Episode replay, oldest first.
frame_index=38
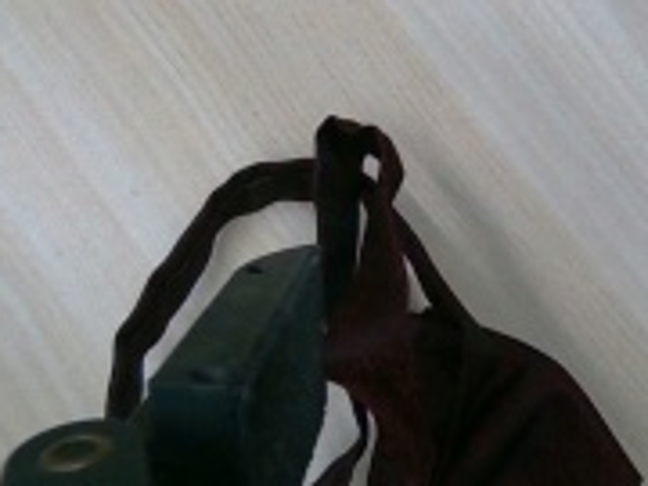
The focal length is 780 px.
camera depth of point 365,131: 17.8 centimetres
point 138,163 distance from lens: 19.4 centimetres
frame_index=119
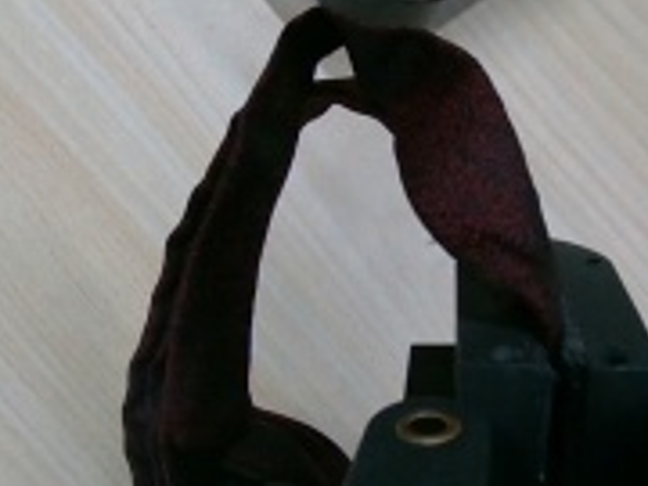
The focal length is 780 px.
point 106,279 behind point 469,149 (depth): 12.3 centimetres
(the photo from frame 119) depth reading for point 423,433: 7.6 centimetres
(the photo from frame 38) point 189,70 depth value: 19.7 centimetres
